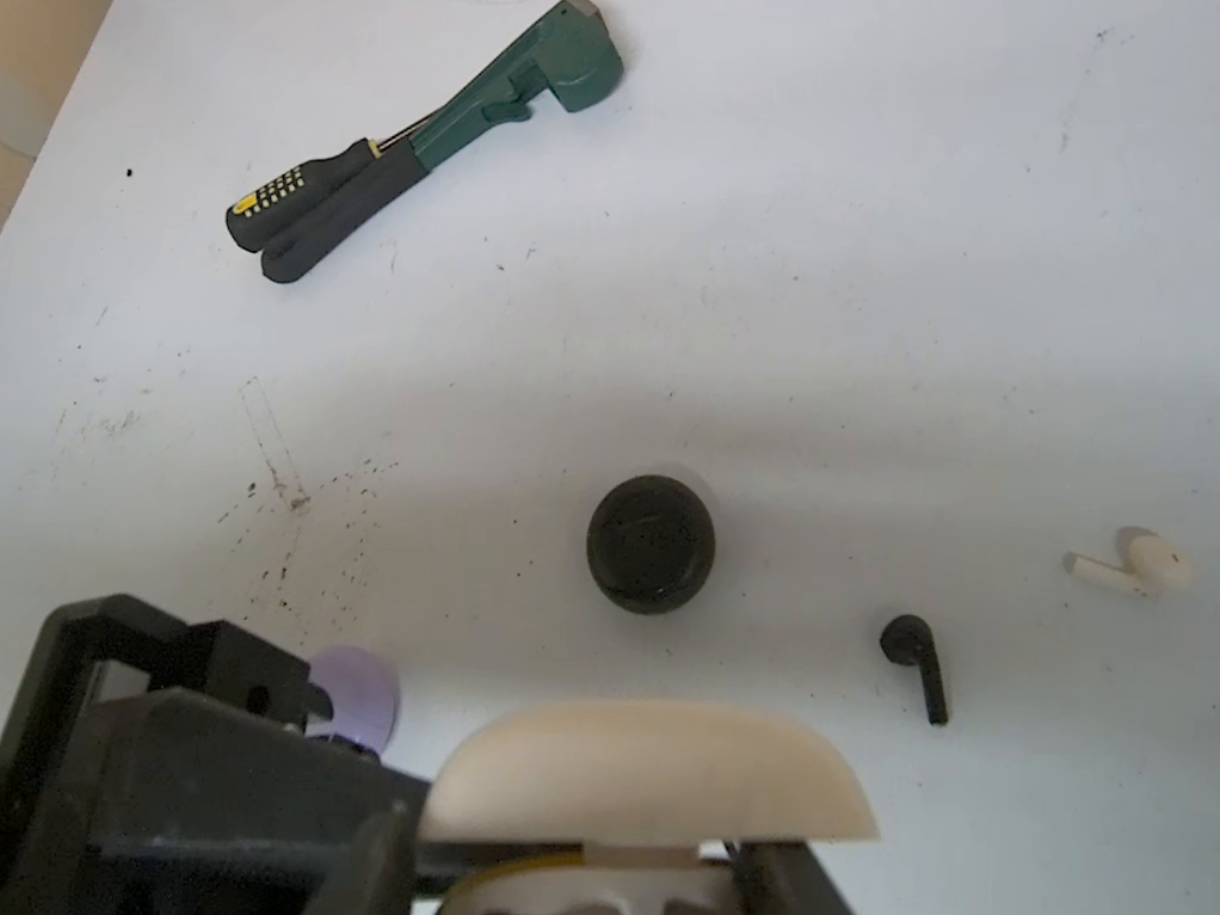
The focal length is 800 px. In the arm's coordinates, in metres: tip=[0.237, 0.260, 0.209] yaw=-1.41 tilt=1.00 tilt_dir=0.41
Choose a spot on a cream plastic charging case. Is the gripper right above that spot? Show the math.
Cream plastic charging case: at (611, 781)
Where the gripper would land: (563, 856)
Offset right in the picture ~ 0.008 m
Offset up in the picture ~ 0.008 m
Picture right, in the arm's axes = (cos(yaw), sin(yaw)) = (cos(-1.41), sin(-1.41)) = (0.160, -0.987)
Picture up, in the arm's axes = (-sin(yaw), cos(yaw)) = (0.987, 0.160)
Move = offset right * picture right + offset up * picture up = 0.008 * (0.160, -0.987) + 0.008 * (0.987, 0.160) = (0.009, -0.007) m
Goal = tip + move = (0.237, 0.260) + (0.009, -0.007) = (0.246, 0.253) m
Length of the move = sqrt(0.009**2 + (-0.007)**2) = 0.011 m
Lined up (within 0.02 m)? 0.011 < 0.02, so yes
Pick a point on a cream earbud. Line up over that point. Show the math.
Cream earbud: at (1153, 572)
Where the gripper would land: (563, 856)
Offset right in the picture ~ 0.122 m
Offset up in the picture ~ 0.070 m
Picture right, in the arm's axes = (cos(yaw), sin(yaw)) = (cos(-1.41), sin(-1.41)) = (0.160, -0.987)
Picture up, in the arm's axes = (-sin(yaw), cos(yaw)) = (0.987, 0.160)
Move = offset right * picture right + offset up * picture up = 0.122 * (0.160, -0.987) + 0.070 * (0.987, 0.160) = (0.089, -0.109) m
Goal = tip + move = (0.237, 0.260) + (0.089, -0.109) = (0.326, 0.151) m
Length of the move = sqrt(0.089**2 + (-0.109)**2) = 0.141 m
Lined up before moving (within 0.02 m)? 0.141 >= 0.02, so no
